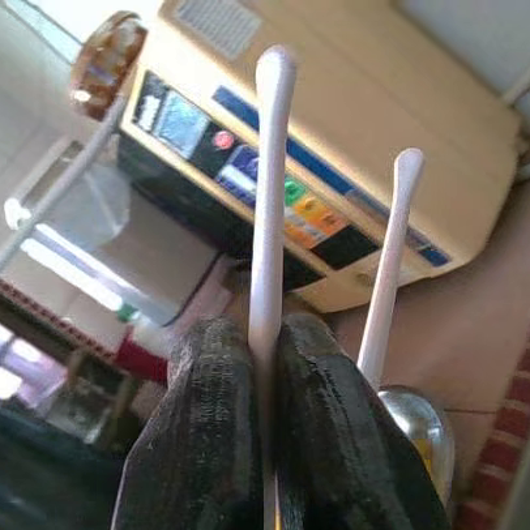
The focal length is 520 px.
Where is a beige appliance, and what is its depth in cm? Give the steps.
Position in the image: (380, 90)
Opposite edges: (151, 25), (486, 239)
Apparent size = sqrt((486 - 151)^2 + (239 - 25)^2) = 398 px
Actual size ≈ 26.0 cm
Depth = focal length * actual size / apparent size = 520 * 26.0 / 398 = 34.0 cm
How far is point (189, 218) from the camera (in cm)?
53.1
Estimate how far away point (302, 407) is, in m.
0.069
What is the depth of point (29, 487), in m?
0.501
